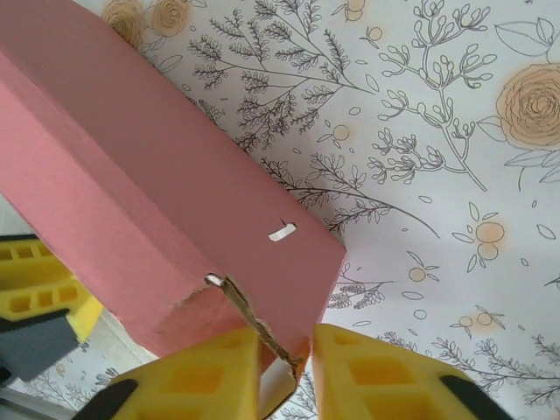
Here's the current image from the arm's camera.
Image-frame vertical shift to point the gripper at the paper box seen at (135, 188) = up
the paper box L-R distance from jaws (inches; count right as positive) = -1.6
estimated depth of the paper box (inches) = 3.6
